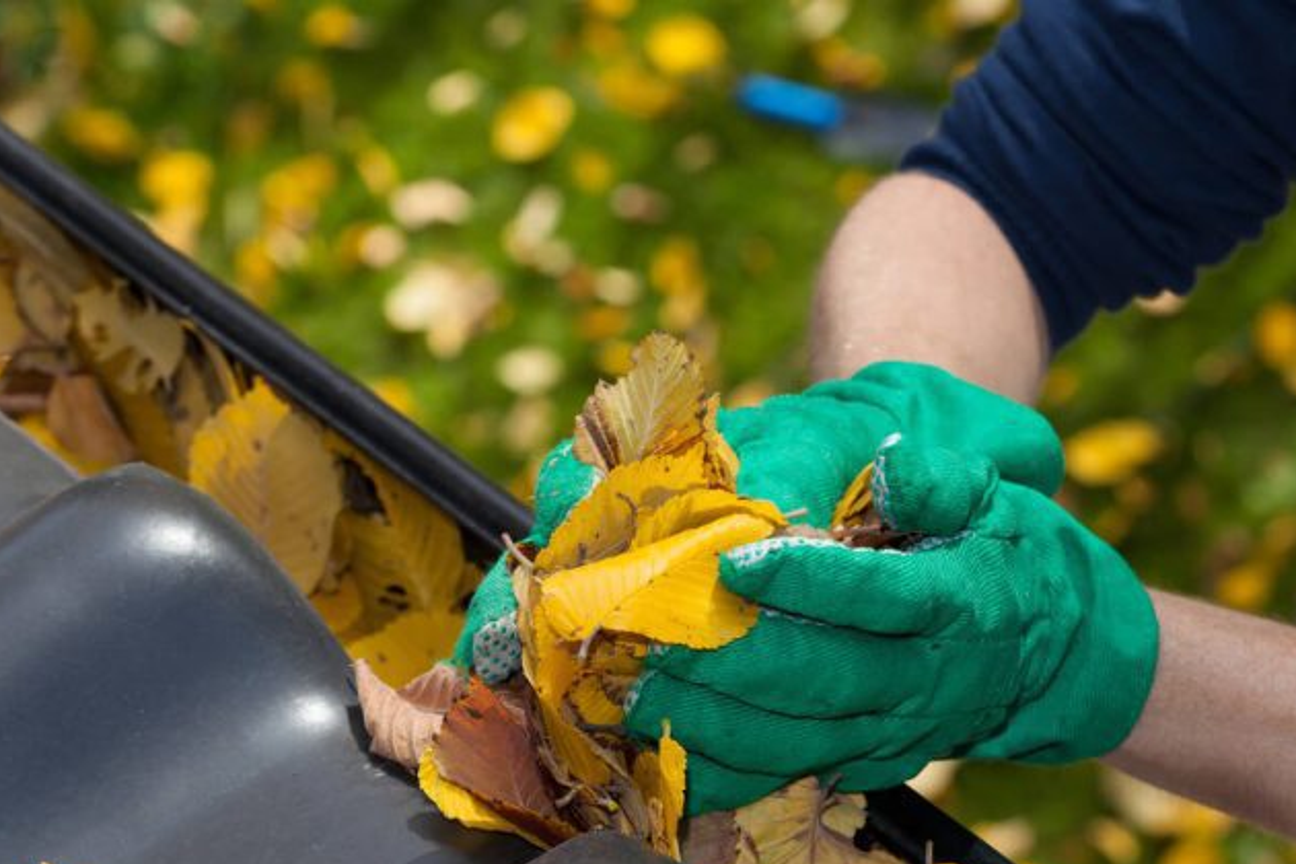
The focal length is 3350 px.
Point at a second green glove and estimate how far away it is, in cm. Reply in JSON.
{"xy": [912, 642], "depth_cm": 104.3}
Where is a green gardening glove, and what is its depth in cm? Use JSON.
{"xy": [793, 470], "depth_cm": 107.1}
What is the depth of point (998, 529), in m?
1.068
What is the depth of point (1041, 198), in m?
1.350
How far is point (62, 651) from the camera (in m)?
0.980
